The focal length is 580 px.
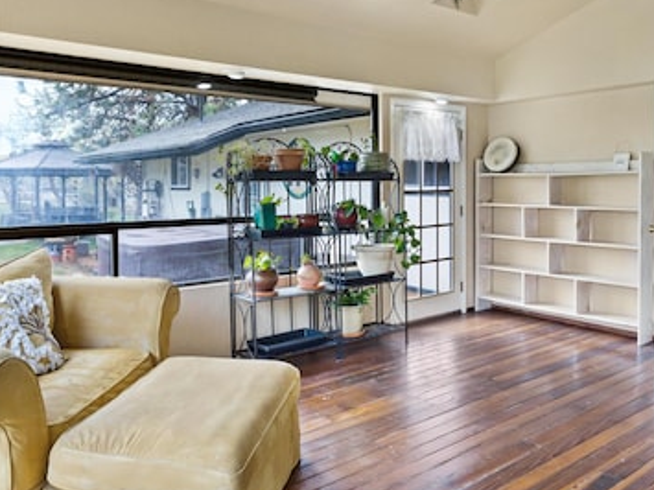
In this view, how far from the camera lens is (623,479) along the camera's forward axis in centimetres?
259

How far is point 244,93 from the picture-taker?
4.06m

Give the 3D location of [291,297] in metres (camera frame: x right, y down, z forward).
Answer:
(-0.26, 0.37, 4.22)

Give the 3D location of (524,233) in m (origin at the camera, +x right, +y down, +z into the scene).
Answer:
(1.84, -0.12, 5.43)

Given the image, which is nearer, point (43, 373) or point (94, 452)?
point (94, 452)

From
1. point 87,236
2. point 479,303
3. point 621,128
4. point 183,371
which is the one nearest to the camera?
point 183,371

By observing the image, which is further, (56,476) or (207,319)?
(207,319)

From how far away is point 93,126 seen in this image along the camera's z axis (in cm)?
351

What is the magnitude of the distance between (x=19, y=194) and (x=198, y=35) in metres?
1.41

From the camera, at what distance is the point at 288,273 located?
4.51 meters

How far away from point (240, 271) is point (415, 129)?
2.05m

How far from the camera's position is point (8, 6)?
2.84 metres

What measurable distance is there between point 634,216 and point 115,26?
425cm

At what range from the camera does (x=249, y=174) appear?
3.78 metres

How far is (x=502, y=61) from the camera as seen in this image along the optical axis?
212 inches

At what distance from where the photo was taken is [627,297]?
4943mm

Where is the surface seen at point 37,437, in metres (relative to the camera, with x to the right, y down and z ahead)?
(-0.94, 0.62, 1.91)

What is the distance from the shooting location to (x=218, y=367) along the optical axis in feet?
8.23

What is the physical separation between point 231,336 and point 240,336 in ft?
0.37

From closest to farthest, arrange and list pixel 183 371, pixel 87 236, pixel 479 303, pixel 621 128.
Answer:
pixel 183 371
pixel 87 236
pixel 621 128
pixel 479 303

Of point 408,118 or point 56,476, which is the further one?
point 408,118

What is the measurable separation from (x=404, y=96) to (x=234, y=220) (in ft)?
6.44

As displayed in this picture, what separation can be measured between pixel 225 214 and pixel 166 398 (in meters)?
2.16
